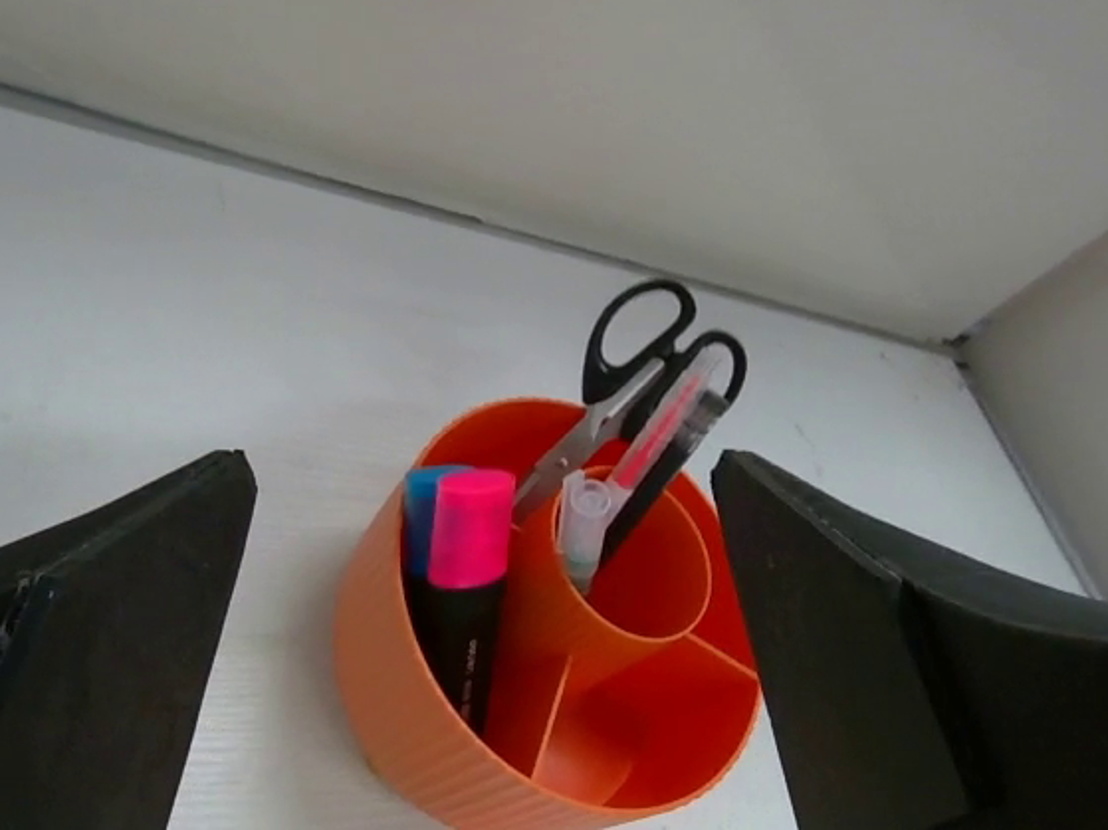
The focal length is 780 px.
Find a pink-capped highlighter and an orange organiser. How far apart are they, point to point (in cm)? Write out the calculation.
Pink-capped highlighter: pixel (474, 500), depth: about 22.9 cm
Orange organiser: pixel (623, 698), depth: about 30.1 cm
Offset across the image: about 10.4 cm
Depth offset = 30.1 - 22.9 = 7.2 cm
Total distance = sqrt(offset across the image^2 + depth offset^2) = sqrt(10.4^2 + 7.2^2) = 12.6 cm
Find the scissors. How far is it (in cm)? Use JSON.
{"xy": [623, 391], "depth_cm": 31.2}
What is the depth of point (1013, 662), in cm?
6.2
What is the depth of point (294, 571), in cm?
31.7
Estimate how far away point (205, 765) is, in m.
0.264
